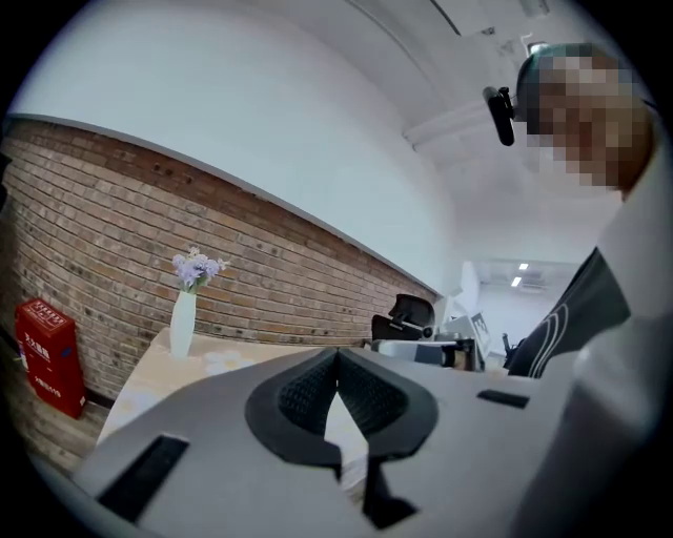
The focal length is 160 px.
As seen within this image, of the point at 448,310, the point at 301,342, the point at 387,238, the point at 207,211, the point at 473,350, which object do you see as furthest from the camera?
the point at 448,310

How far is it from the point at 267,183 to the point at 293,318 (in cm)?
76.4

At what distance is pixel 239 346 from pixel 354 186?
1102 mm

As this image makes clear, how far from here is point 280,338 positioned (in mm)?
885

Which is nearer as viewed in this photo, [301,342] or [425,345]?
[425,345]

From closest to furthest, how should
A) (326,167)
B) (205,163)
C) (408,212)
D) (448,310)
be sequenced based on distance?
(205,163), (326,167), (408,212), (448,310)

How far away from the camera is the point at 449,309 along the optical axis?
7.631ft

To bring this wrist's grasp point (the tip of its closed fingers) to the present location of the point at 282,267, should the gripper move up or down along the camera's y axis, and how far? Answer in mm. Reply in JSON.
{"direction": "up", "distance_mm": 66}

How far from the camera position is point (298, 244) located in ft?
3.011

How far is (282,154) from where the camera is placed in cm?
67.5

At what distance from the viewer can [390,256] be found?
124.3 cm

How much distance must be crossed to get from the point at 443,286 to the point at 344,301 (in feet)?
6.109

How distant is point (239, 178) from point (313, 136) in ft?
1.686

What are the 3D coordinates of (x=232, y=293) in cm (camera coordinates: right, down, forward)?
(-52.7, 12.3, 72.0)

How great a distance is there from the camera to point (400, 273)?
1585 mm

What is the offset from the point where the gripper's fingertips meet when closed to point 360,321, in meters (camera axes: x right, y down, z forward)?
(0.189, 0.379, 1.177)

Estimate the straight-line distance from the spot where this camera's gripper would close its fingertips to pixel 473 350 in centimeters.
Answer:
17.1

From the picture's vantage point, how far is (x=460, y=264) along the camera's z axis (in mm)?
2268

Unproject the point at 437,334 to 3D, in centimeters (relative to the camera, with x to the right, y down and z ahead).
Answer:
(14.9, 9.6, 20.2)

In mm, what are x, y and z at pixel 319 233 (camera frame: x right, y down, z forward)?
(-111, -230, 995)

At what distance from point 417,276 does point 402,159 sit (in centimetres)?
121.3

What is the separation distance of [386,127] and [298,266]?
149.7cm

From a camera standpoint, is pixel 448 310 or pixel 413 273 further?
pixel 448 310

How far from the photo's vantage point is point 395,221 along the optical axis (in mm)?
1267

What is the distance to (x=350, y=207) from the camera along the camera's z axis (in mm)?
960

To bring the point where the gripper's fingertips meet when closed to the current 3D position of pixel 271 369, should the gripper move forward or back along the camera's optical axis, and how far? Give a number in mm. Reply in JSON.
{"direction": "back", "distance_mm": 33}

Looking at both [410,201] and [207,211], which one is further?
[410,201]
